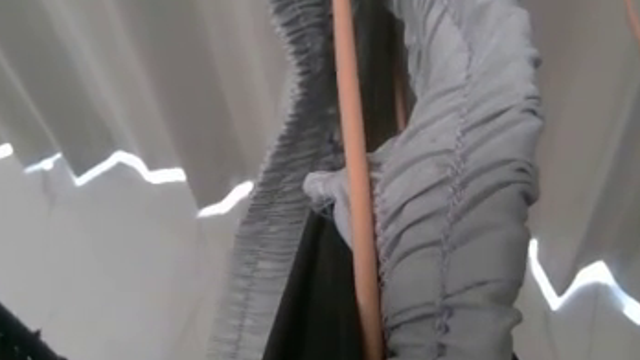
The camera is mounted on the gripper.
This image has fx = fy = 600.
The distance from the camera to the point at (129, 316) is 128.9 cm.
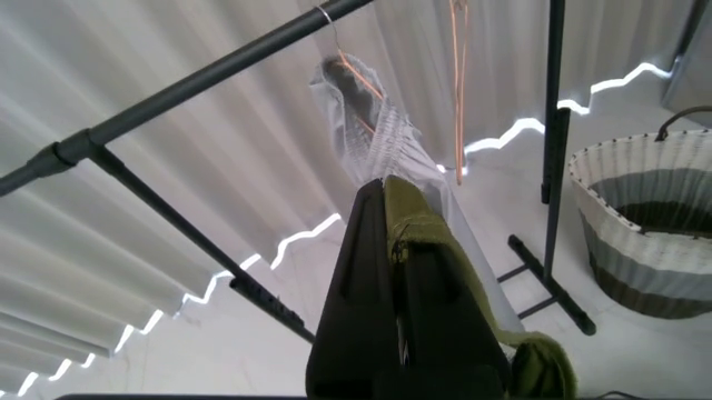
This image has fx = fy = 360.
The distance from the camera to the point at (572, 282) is 118.9 cm.
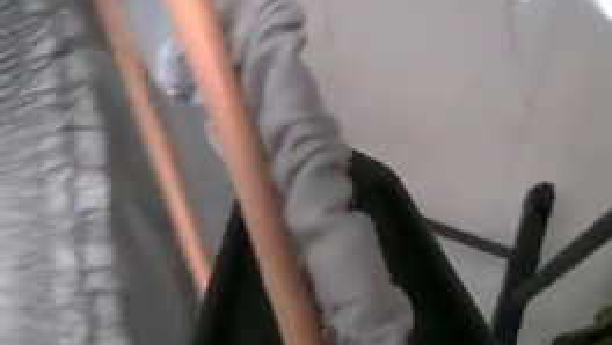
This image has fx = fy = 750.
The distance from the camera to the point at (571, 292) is 115.5 cm.
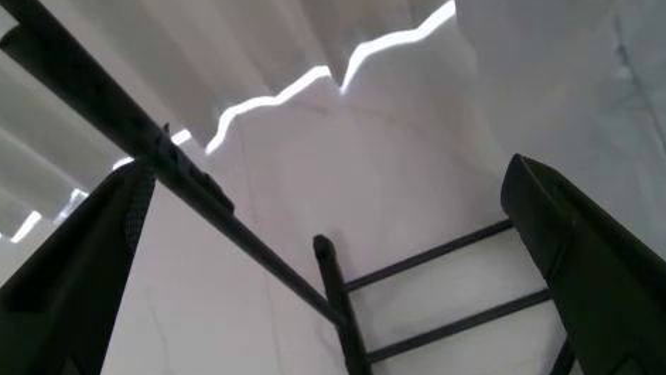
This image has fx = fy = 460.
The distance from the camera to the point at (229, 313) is 98.6 cm.
